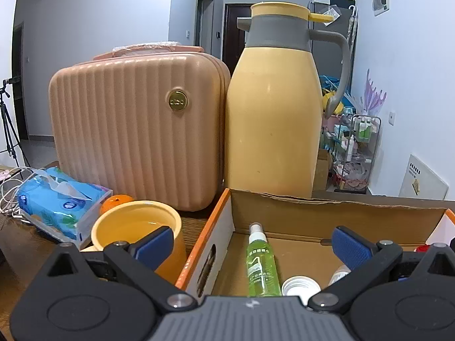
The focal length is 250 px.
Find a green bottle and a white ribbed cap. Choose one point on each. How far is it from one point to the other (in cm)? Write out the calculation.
Green bottle: pixel (262, 276), depth ≈ 23.2 cm
White ribbed cap: pixel (255, 229), depth ≈ 31.5 cm
Offset in the image plane ≈ 2.9 cm
Depth offset = 31.5 - 23.2 = 8.3 cm
Straight-line distance = sqrt(offset in the image plane^2 + depth offset^2) = sqrt(2.9^2 + 8.3^2) = 8.8 cm
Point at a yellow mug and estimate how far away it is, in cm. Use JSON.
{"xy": [133, 220], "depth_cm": 25.5}
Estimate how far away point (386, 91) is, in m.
1.653
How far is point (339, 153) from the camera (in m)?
2.048
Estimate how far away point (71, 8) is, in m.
2.054
